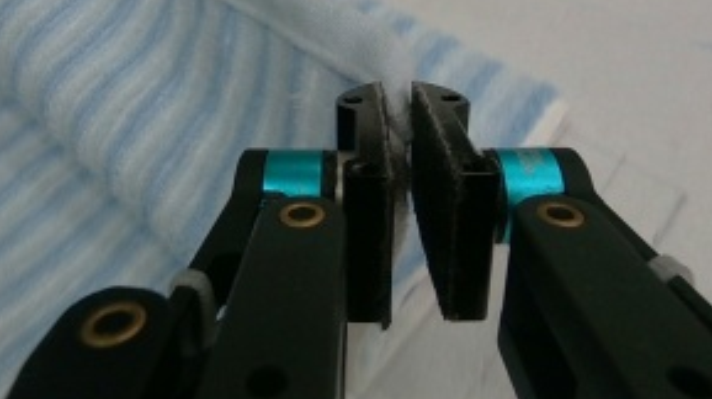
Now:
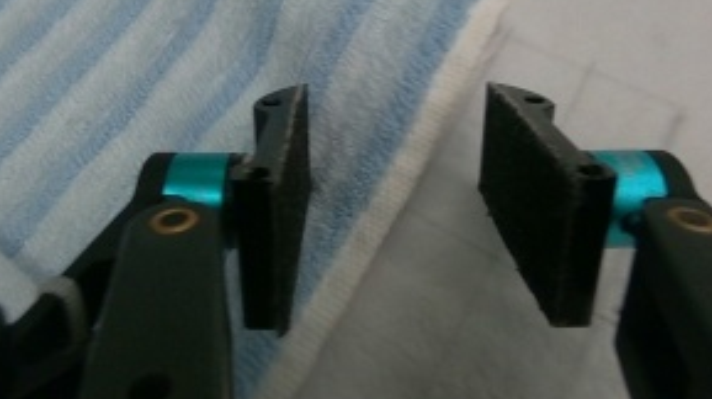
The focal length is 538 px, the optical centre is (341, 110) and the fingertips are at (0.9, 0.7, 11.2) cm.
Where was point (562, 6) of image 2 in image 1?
[607, 113]
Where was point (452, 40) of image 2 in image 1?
[532, 127]
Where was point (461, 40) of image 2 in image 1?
[538, 128]
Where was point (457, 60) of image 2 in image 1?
[534, 139]
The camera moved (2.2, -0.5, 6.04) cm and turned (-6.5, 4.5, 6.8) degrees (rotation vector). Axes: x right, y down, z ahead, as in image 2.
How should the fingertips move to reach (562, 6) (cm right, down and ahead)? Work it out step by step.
In image 1: (607, 113)
Lens distortion: small, but the shift is too small to rely on once the turn is undone
Depth ~ 12.8 cm
Right of the camera = (x - centre x) * depth / focal length = (562 - 341) * 12.8 / 538 = 5.3 cm
Down from the camera = (y - centre y) * depth / focal length = (6 - 110) * 12.8 / 538 = -2.5 cm
Offset = (right, down, depth) - fingertips = (5.3, -2.5, 12.8) - (0.9, 0.7, 11.2) = (4.4, -3.2, 1.6) cm
Between the fingers? no
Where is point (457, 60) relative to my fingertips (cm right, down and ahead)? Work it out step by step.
In image 1: (534, 139)
Lens distortion: small
Corrected for the turn = (534, 139) rotated by (6.5, -4.5, -6.8) degrees = (486, 58)
Shift in x = 486 - 457 = 29 px
Pixels from centre = 486 - 341 = 145 px
Depth = (focal length * move right - pixels from centre * move ahead) / shift = (538 * 2.2 - 145 * 6.04) / 29 = (1183.6 - 875.8) / 29 = 307.8 / 29 = 10.6 cm
Right of the camera = (x - centre x) * depth / focal length = (457 - 341) * 10.6 / 538 = 2.3 cm
Down from the camera = (y - centre y) * depth / focal length = (60 - 110) * 10.6 / 538 = -1.0 cm
Offset = (right, down, depth) - fingertips = (2.3, -1.0, 10.6) - (0.9, 0.7, 11.2) = (1.4, -1.7, -0.6) cm
Between the fingers? maybe
